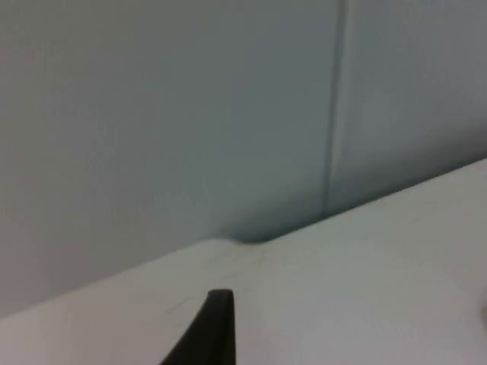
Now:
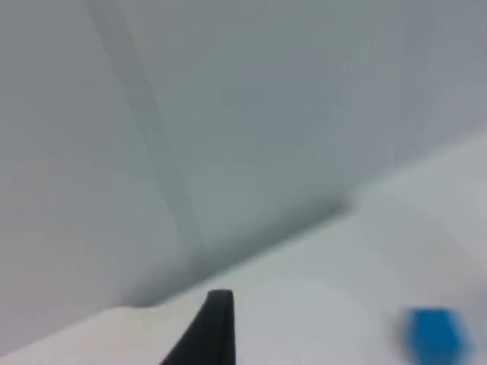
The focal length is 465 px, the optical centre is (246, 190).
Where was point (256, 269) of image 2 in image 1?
[399, 218]
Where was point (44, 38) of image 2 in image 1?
out of view
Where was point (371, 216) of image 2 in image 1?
out of view
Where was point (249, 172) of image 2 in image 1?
[411, 81]
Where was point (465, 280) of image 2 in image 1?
out of view
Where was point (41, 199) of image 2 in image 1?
[121, 116]
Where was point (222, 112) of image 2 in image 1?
out of view
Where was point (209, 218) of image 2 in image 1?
[341, 145]
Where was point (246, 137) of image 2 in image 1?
[424, 24]
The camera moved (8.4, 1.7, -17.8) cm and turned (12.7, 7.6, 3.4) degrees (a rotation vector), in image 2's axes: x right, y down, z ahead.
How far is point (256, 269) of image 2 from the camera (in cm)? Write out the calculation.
In image 1: (399, 218)
Lens distortion: small
Corrected for the turn = (399, 218) rotated by (-12.7, -7.6, -3.4) degrees = (342, 314)
Disparity in x = 342 − 256 = 86 px
Pixels from centre = 342 − 246 = 96 px
Depth = (focal length × move right − pixels from centre × move ahead) / disparity = (465 × 8.4 − 96 × (-17.8)) / 86 = (3906 − (-1708.8)) / 86 = 5614.8 / 86 = 65.3 cm
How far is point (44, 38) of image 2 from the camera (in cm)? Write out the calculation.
In image 1: out of view, so can't triangulate
Estimated depth ≈ 39.8 cm
